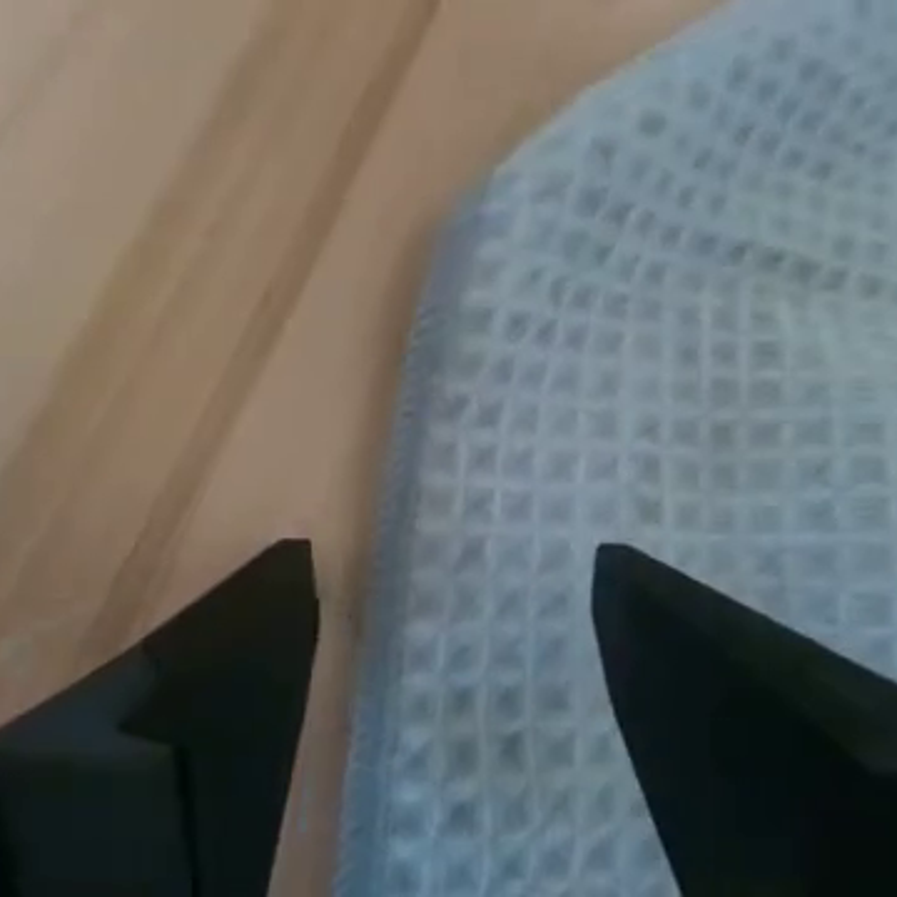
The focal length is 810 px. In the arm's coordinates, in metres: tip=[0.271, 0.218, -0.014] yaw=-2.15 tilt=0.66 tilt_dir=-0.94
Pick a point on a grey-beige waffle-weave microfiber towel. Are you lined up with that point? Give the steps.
Grey-beige waffle-weave microfiber towel: pixel (798, 357)
Spot straight below the gripper: (464, 590)
Gap right in the image: about 0.057 m
Gap up in the image: about 0.039 m
Image right, in the arm's axes = (cos(yaw), sin(yaw)) = (cos(-2.15), sin(-2.15)) = (-0.547, -0.837)
Image up, in the arm's axes = (-sin(yaw), cos(yaw)) = (0.837, -0.547)
Move = gap right * image right + gap up * image up = 0.057 * (-0.547, -0.837) + 0.039 * (0.837, -0.547) = (0.001, -0.069) m
Goal = tip + move = (0.271, 0.218) + (0.001, -0.069) = (0.272, 0.149) m
Distance to move = sqrt(0.001^2 + (-0.069)^2) = 0.069 m
Lined up (within 0.02 m)? 0.069 >= 0.02, so no
